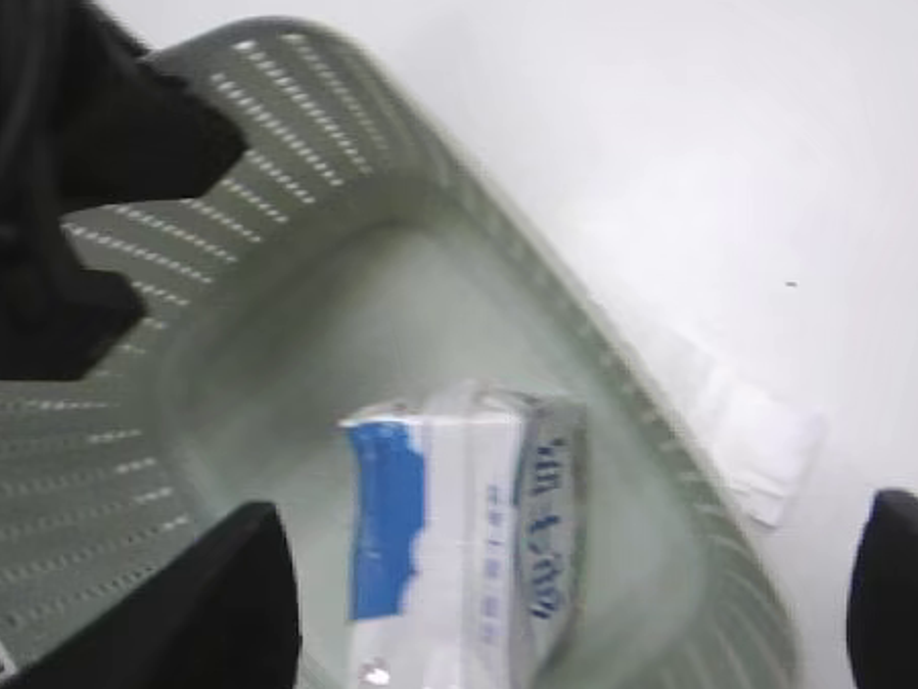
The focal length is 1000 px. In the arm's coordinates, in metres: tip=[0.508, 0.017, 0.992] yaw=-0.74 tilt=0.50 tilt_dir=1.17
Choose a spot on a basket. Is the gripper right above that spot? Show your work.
Basket: pixel (606, 438)
Going straight down, the gripper lands at: (685, 469)
Offset right in the image ≈ -0.027 m
Offset up in the image ≈ 0.010 m
Image right, in the arm's axes = (cos(yaw), sin(yaw)) = (cos(-0.74), sin(-0.74)) = (0.738, -0.674)
Image up, in the arm's axes = (-sin(yaw), cos(yaw)) = (0.674, 0.738)
Move = offset right × image right + offset up × image up = -0.027 × (0.738, -0.674) + 0.010 × (0.674, 0.738) = (-0.013, 0.026) m
Target = tip + move = (0.508, 0.017) + (-0.013, 0.026) = (0.495, 0.043) m
Distance to move = √((-0.013)² + 0.026²) = 0.029 m
Lined up (within 0.02 m)? 0.029 ≥ 0.02, so no
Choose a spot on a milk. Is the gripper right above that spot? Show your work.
Milk: pixel (463, 561)
Going straight down, the gripper lands at: (685, 469)
Offset right in the image ≈ -0.050 m
Offset up in the image ≈ -0.018 m
Image right, in the arm's axes = (cos(yaw), sin(yaw)) = (cos(-0.74), sin(-0.74)) = (0.738, -0.674)
Image up, in the arm's axes = (-sin(yaw), cos(yaw)) = (0.674, 0.738)
Move = offset right × image right + offset up × image up = -0.050 × (0.738, -0.674) + (-0.018) × (0.674, 0.738) = (-0.049, 0.020) m
Target = tip + move = (0.508, 0.017) + (-0.049, 0.020) = (0.459, 0.037) m
Distance to move = √((-0.049)² + 0.020²) = 0.053 m
Lined up (within 0.02 m)? 0.053 ≥ 0.02, so no
